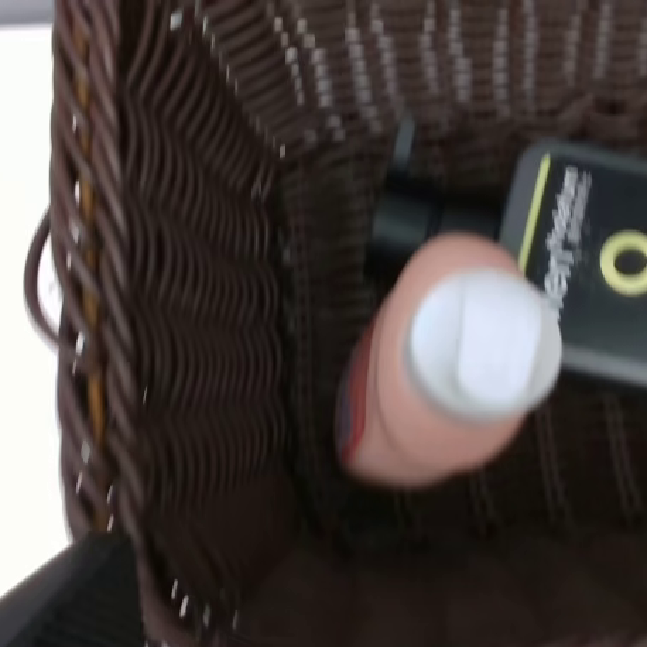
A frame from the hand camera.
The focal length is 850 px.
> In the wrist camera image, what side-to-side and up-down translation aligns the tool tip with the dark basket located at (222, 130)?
Left 5.2 centimeters, up 3.6 centimeters.
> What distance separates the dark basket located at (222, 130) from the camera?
24.9 centimeters.
